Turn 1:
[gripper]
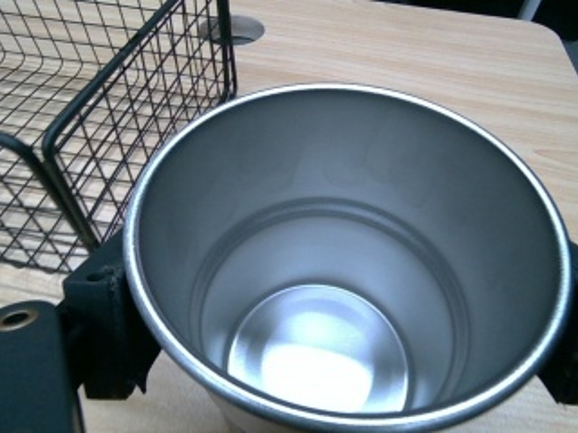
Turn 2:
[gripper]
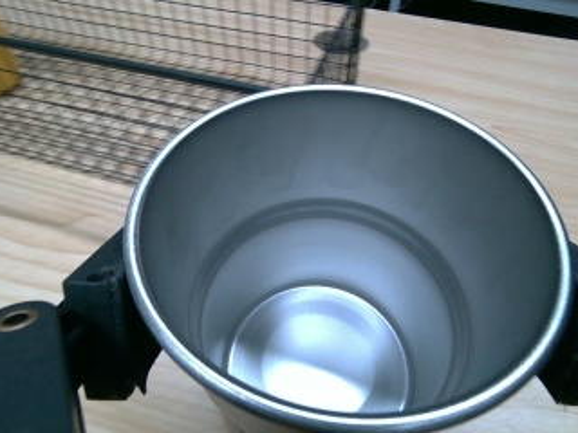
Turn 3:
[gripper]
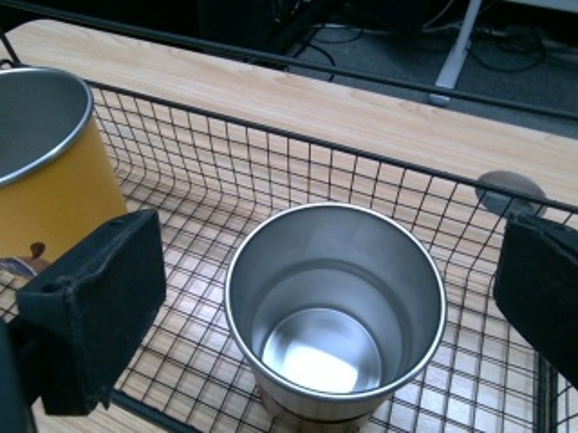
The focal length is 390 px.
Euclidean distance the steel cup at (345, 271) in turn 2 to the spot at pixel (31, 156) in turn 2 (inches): 9
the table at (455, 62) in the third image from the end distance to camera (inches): 11
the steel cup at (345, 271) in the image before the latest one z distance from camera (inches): 5
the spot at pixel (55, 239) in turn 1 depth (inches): 7
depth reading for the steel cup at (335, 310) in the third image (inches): 9
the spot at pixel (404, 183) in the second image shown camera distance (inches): 4
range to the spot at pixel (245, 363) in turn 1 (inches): 4
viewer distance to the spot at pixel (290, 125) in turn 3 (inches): 13
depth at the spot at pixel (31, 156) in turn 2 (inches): 9
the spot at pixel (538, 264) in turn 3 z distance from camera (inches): 3
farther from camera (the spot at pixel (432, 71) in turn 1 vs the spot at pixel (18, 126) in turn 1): spot at pixel (432, 71) in turn 1
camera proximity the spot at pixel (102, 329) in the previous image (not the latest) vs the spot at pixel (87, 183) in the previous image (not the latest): spot at pixel (102, 329) in the previous image (not the latest)
